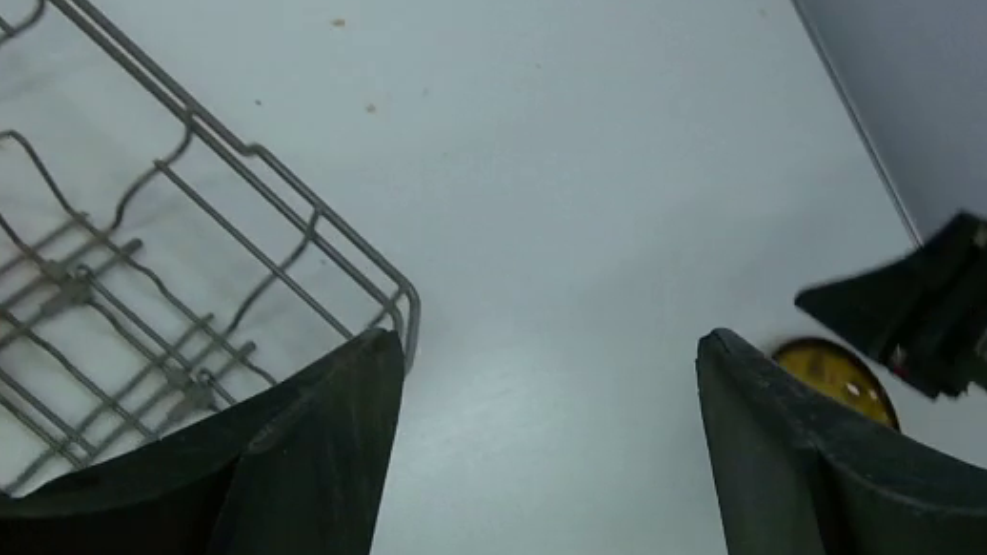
Prompt: How far forward until the jaws are level with the dish rack located at column 161, row 271 (cm)?
Response: around 17.0 cm

Prompt: Please report the left/right offset of the dish rack located at column 161, row 271 from the gripper. Use cm.
Response: left 22.4 cm

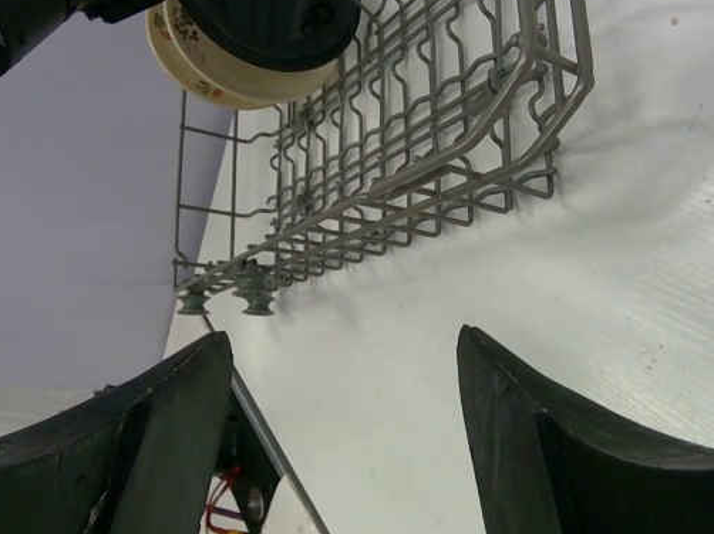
Prompt: How far forward until the jaws are level with the dish rack located at column 444, row 112 (cm)?
Response: around 23.1 cm

Prompt: Please report the left/right offset of the dish rack located at column 444, row 112 from the gripper. Use cm.
Response: right 5.9 cm

